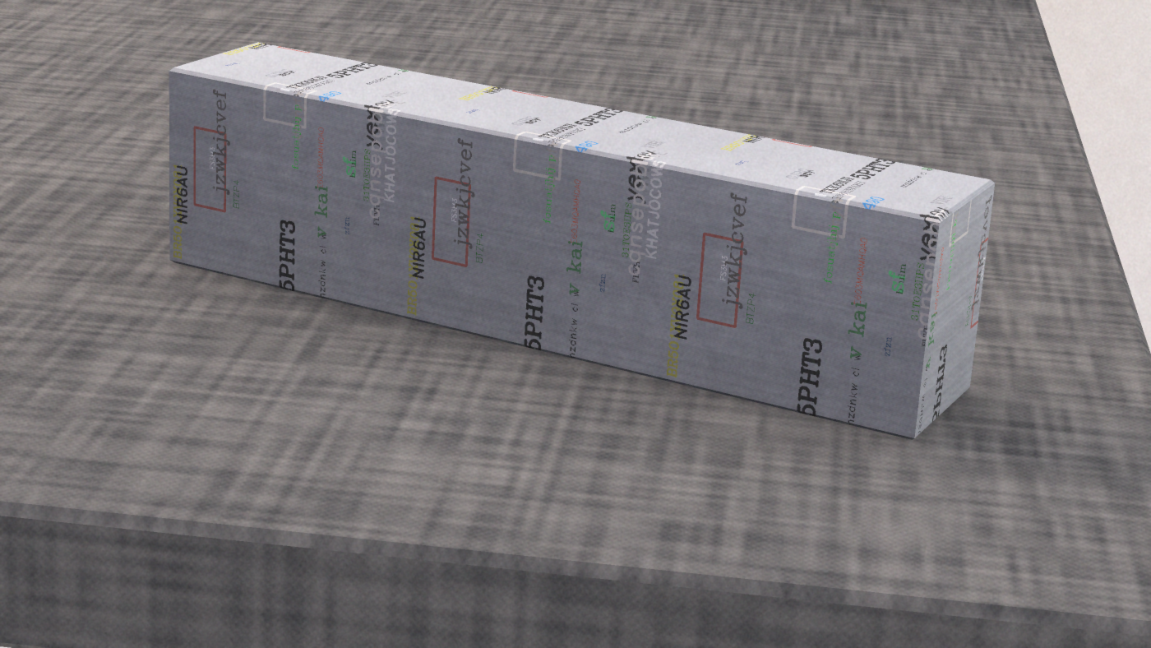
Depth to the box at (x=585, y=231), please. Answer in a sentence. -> The estimated depth of the box at (x=585, y=231) from the camera is 0.499 metres.
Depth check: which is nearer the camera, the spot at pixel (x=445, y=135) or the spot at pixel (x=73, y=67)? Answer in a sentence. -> Between the spot at pixel (x=445, y=135) and the spot at pixel (x=73, y=67), the one closer to the camera is the spot at pixel (x=445, y=135).
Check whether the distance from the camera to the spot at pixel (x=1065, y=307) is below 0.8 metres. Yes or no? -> Yes.
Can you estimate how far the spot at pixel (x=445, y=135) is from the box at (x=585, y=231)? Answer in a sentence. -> The distance from the box at (x=585, y=231) to the spot at pixel (x=445, y=135) is 0.039 metres.
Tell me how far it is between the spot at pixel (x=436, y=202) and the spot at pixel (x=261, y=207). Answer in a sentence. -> As the crow flies, the spot at pixel (x=436, y=202) to the spot at pixel (x=261, y=207) is 0.048 metres.
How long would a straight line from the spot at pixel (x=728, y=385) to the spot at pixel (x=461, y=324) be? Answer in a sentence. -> As the crow flies, the spot at pixel (x=728, y=385) to the spot at pixel (x=461, y=324) is 0.066 metres.
